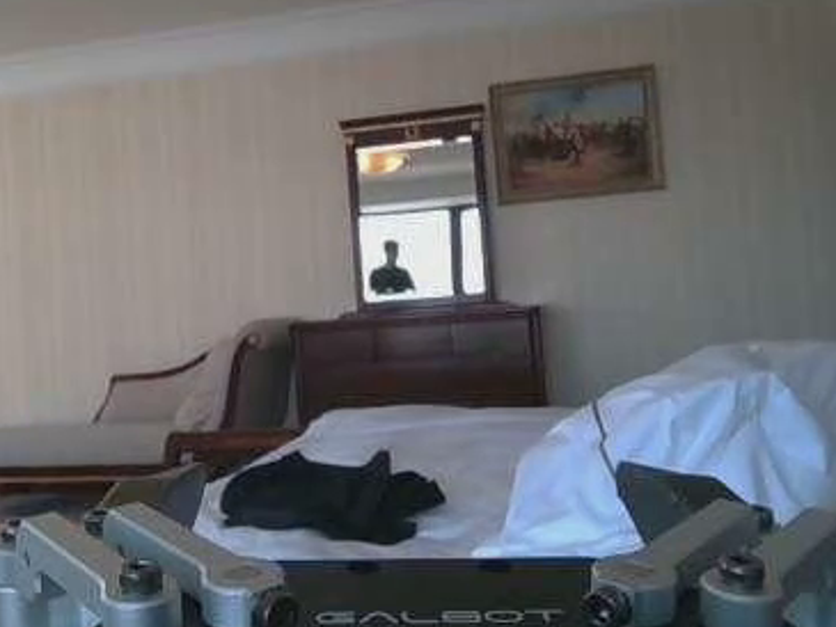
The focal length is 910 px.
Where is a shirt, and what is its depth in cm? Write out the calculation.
Position in the image: (330, 495)
Opposite edges: (221, 497), (445, 497)
Apparent size = 445 - 221 = 224 px
Physical size ≈ 34.9 cm
Distance from the camera = focal length × physical size / apparent size = 910 × 34.9 / 224 = 141.8 cm
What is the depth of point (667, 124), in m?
4.290
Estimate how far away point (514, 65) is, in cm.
445.7
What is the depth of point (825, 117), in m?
4.129
